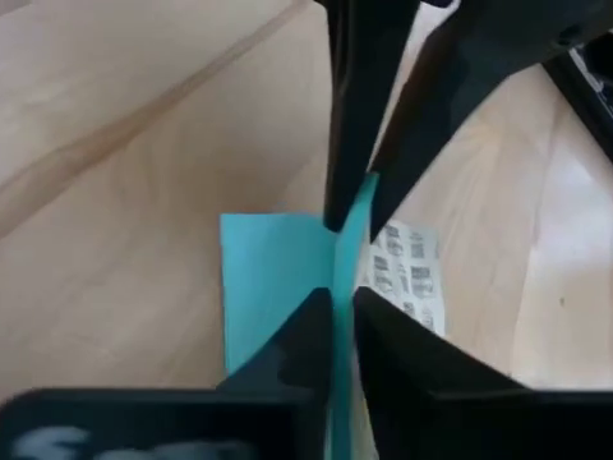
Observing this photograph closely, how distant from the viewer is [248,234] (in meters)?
0.136

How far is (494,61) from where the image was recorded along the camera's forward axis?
9.5 centimetres

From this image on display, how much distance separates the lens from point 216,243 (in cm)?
13.0

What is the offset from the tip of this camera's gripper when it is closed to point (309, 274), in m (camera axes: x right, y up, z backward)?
(-0.008, 0.004, -0.027)

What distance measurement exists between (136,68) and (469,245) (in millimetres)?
171

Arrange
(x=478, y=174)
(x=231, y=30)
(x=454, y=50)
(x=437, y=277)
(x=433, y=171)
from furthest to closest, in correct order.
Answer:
(x=478, y=174)
(x=433, y=171)
(x=437, y=277)
(x=231, y=30)
(x=454, y=50)

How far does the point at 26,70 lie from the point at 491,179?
0.232 metres

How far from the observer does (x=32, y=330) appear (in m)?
0.095

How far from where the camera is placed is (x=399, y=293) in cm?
17.1

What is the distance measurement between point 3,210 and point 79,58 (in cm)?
5.3

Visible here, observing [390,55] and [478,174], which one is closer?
[390,55]

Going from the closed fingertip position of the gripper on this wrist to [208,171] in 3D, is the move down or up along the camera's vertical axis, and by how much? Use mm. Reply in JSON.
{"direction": "up", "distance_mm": 38}

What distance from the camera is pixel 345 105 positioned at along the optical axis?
9.8 cm

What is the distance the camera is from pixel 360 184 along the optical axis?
10.4cm

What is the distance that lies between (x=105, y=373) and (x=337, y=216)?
0.070 m

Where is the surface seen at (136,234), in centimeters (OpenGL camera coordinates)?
(-4.8, -0.1, -11.6)

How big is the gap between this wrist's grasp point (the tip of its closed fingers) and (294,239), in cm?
3.7

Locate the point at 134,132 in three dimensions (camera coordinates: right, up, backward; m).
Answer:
(-0.053, 0.030, -0.125)

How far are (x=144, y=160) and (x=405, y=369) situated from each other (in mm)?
98

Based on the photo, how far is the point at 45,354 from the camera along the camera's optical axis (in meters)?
0.095

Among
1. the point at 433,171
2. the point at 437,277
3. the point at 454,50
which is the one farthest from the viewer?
the point at 433,171

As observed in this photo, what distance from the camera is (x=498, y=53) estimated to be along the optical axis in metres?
0.095

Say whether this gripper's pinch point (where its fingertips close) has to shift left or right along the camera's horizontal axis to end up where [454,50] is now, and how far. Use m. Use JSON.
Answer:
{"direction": "right", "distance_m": 0.025}

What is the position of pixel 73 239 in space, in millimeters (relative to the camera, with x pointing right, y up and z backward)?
(-61, -2, -106)

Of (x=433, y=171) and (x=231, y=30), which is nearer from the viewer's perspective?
(x=231, y=30)

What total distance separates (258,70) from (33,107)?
0.083 metres

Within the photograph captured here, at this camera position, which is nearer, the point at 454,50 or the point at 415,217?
the point at 454,50
